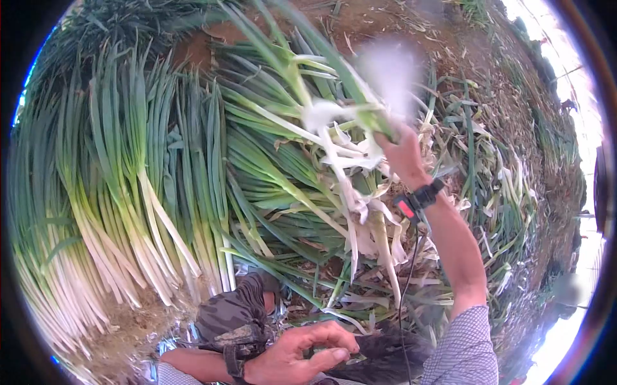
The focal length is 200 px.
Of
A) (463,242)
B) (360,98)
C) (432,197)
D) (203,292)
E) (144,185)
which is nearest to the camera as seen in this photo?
(463,242)

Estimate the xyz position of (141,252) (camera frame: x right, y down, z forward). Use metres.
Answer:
(-0.489, 0.178, 0.407)

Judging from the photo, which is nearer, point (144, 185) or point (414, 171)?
point (414, 171)

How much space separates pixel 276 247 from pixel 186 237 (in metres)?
0.323

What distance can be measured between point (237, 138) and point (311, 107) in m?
0.312

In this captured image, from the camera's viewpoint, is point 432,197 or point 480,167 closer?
point 432,197

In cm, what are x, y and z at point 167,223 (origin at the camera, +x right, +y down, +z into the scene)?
(-42.1, 9.4, 47.8)

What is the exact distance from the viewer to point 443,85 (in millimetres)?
750

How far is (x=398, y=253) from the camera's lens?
21.36 inches

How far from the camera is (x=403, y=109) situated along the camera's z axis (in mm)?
695

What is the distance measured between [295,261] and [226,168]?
1.339 ft

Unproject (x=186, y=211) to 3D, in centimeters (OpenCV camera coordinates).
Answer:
(-40.2, 6.5, 56.5)

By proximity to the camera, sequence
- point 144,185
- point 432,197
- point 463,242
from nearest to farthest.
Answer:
1. point 463,242
2. point 432,197
3. point 144,185

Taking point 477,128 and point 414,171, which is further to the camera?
point 477,128

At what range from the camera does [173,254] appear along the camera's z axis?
50.8 centimetres

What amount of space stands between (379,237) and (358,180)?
0.182 m

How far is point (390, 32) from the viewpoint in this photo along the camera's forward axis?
31.03 inches

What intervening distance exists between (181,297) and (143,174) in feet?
1.377

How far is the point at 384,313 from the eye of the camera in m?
0.595

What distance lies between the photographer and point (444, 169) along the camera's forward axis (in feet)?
2.141

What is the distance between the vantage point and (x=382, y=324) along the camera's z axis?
56.1 centimetres

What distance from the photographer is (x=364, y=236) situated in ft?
1.899

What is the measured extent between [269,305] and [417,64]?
130.8cm
